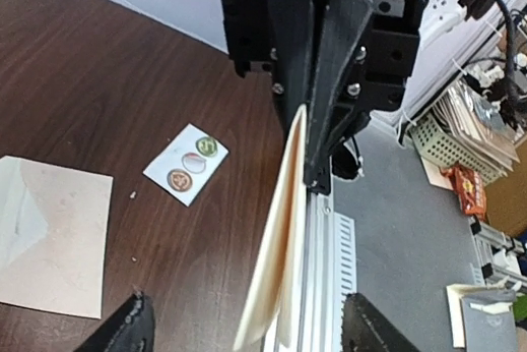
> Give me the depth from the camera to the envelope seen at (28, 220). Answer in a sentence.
Its depth is about 11.4 in.
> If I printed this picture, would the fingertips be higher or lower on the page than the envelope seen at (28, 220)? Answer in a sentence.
The fingertips are lower in the picture.
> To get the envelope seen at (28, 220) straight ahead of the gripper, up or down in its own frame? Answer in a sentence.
For pointing at the envelope seen at (28, 220), the required vertical shift in gripper coordinates is down.
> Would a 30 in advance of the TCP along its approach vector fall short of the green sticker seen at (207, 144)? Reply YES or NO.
NO
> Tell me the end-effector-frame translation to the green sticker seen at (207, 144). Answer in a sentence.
It's 2.2 in to the left, 4.6 in down and 14.0 in forward.
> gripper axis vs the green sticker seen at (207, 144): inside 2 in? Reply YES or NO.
NO
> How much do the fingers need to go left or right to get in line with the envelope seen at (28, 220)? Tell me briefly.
Just about 8.7 in to the left.
